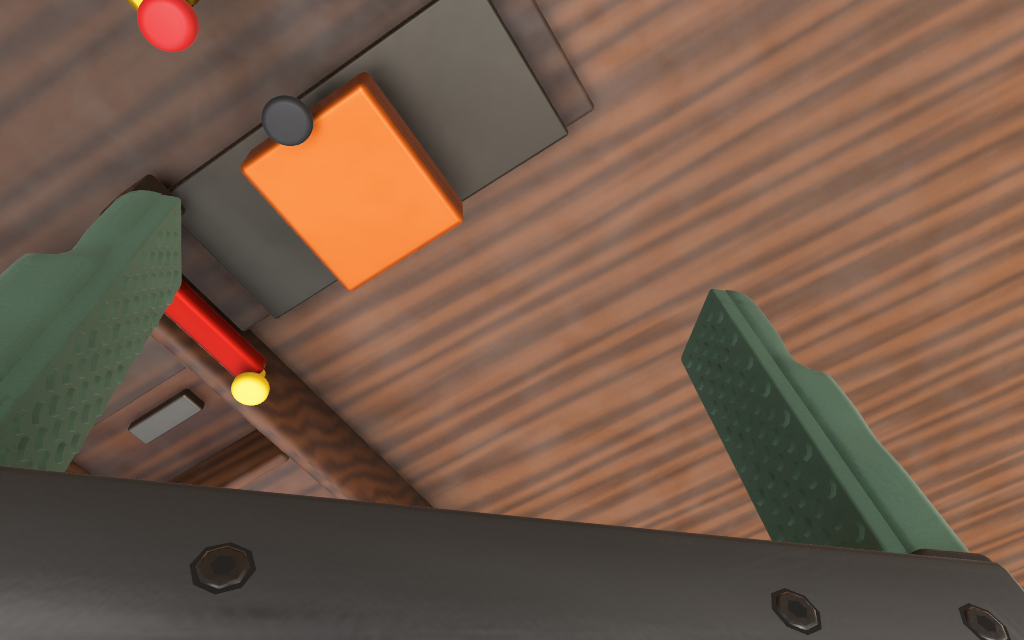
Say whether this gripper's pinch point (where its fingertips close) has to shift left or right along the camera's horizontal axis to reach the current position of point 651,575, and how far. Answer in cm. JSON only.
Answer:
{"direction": "right", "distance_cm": 2.5}

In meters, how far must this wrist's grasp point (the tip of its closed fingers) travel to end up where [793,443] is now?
0.073

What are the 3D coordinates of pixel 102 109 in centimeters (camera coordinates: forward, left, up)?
(39.1, 22.5, 11.6)

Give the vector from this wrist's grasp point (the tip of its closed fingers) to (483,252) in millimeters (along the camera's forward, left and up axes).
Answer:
(318, 7, 37)

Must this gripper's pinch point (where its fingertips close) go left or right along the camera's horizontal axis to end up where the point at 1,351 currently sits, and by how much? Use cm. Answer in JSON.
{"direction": "left", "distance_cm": 5.1}

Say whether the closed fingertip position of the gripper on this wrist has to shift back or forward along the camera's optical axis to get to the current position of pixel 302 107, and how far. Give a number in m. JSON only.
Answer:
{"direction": "forward", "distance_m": 0.185}

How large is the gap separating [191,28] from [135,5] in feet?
0.093

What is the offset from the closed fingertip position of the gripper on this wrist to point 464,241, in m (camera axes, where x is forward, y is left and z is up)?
(0.313, 0.019, 0.044)

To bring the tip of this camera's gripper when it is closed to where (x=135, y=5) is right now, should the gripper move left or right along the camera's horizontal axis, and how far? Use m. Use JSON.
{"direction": "left", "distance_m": 0.140}

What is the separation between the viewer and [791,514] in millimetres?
116

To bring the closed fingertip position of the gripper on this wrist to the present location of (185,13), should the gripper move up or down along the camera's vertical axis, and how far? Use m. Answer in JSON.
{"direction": "up", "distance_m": 0.113}

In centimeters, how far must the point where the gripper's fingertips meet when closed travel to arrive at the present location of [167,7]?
20.7

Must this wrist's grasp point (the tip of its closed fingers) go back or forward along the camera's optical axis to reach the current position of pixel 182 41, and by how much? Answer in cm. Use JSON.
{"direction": "forward", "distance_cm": 13.0}

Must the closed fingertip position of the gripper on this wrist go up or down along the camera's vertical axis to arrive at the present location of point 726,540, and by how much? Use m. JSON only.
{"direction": "down", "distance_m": 0.029}

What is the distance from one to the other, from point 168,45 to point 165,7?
0.047 ft

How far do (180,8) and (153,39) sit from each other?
17 millimetres

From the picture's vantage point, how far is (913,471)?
61.9cm

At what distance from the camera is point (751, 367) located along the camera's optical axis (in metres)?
0.136

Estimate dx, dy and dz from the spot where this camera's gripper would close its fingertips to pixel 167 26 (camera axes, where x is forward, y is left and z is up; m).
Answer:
(0.127, 0.123, 0.108)

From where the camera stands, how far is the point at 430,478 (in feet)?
1.888
